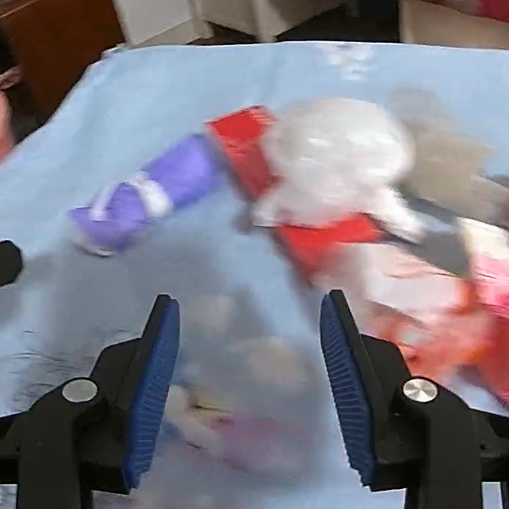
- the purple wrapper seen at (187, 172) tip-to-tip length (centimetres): 10.2
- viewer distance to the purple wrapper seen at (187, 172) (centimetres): 27.8
